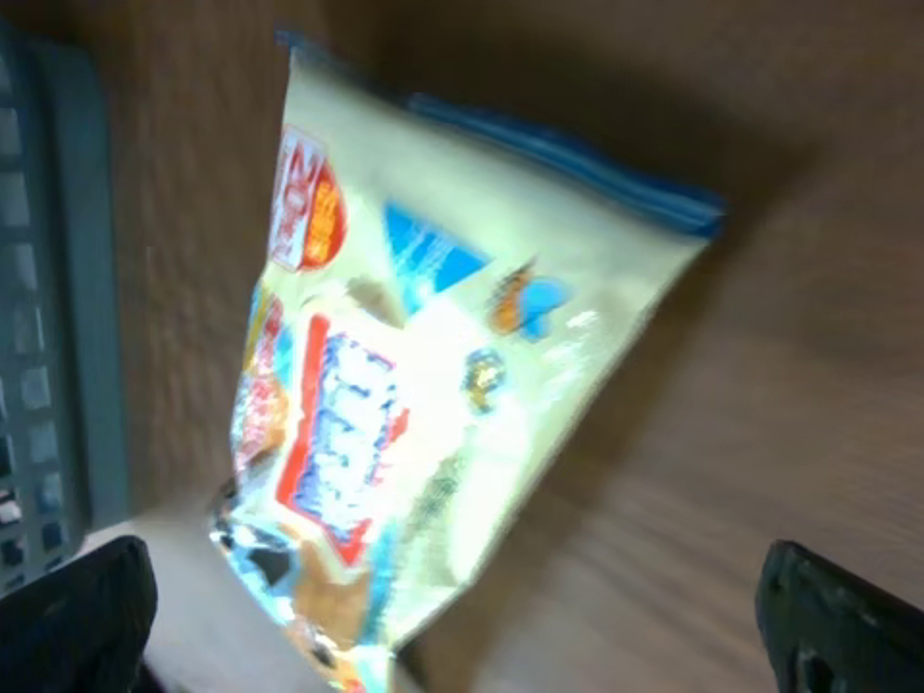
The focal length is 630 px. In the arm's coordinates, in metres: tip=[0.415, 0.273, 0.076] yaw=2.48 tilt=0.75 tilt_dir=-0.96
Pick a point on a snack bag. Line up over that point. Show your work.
Snack bag: at (478, 260)
Where the gripper would land: (678, 428)
Error right in the picture: about -0.042 m
Error up in the picture: about 0.041 m
Picture right, in the arm's axes = (cos(yaw), sin(yaw)) = (cos(2.48), sin(2.48)) = (-0.789, 0.614)
Picture up, in the arm's axes = (-sin(yaw), cos(yaw)) = (-0.614, -0.789)
Move = error right * picture right + error up * picture up = -0.042 * (-0.789, 0.614) + 0.041 * (-0.614, -0.789) = (0.008, -0.058) m
Goal = tip + move = (0.415, 0.273) + (0.008, -0.058) = (0.423, 0.215) m
Distance to move = sqrt(0.008^2 + (-0.058)^2) = 0.059 m
Lined up already (within 0.02 m)? 0.059 >= 0.02, so no
